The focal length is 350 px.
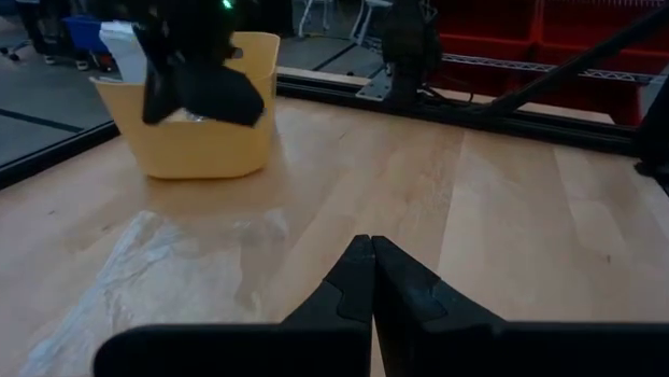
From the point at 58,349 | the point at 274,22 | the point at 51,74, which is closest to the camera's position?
the point at 58,349

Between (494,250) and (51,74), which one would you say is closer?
(494,250)

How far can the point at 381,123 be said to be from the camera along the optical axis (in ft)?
1.89

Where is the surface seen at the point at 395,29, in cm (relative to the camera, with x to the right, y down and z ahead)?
(9.3, -24.3, 53.4)

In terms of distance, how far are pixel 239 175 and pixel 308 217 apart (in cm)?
11.4

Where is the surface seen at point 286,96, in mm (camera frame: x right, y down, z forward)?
(-91, -174, 664)

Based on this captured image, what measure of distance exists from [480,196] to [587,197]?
5.30 inches

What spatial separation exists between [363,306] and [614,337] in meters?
0.04

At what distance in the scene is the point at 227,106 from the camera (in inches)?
9.47

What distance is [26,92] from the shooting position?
273.0 cm

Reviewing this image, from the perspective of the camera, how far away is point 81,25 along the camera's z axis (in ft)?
8.16

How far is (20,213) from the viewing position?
358 mm

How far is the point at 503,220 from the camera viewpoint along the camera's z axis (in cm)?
37.0

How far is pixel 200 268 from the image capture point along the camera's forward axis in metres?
0.30

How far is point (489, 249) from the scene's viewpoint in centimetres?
33.3

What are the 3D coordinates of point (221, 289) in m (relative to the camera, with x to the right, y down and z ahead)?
(-0.093, 0.083, 0.286)

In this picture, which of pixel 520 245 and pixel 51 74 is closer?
pixel 520 245

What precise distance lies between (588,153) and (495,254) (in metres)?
0.31

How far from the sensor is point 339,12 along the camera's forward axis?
4.65 m

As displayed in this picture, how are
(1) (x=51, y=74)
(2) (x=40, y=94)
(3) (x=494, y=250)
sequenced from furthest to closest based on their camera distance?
(1) (x=51, y=74)
(2) (x=40, y=94)
(3) (x=494, y=250)

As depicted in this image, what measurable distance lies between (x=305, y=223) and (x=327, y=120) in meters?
0.27

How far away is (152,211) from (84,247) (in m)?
0.07

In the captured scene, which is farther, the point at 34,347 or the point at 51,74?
the point at 51,74
